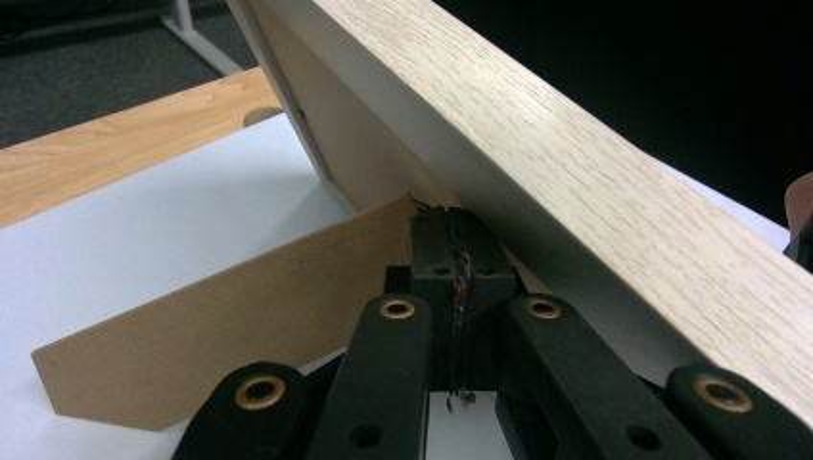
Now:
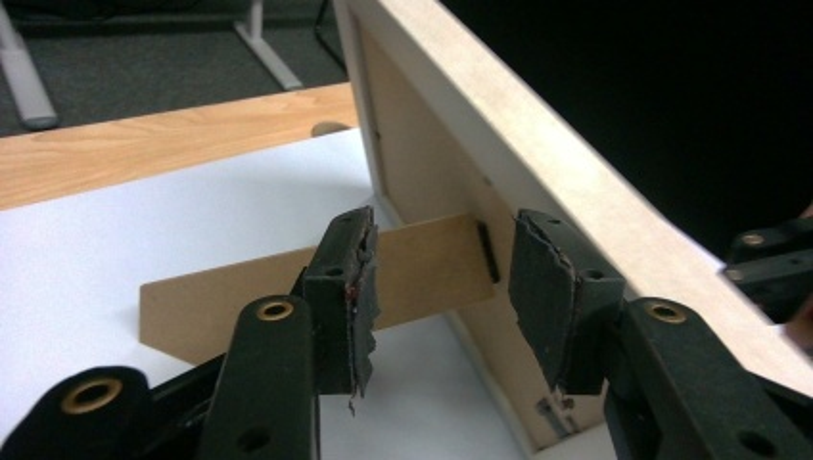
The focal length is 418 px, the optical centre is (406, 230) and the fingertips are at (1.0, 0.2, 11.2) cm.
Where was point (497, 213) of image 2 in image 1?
[432, 188]
